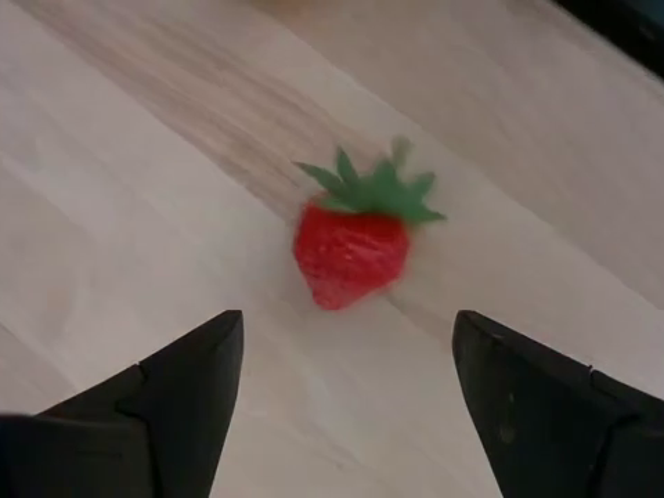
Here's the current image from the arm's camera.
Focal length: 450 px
in-plane offset from the gripper's centerline to the red toy strawberry located at column 347, row 252: 1 mm to the left, then 19 mm up.
range to the red toy strawberry located at column 347, row 252: 107 mm.
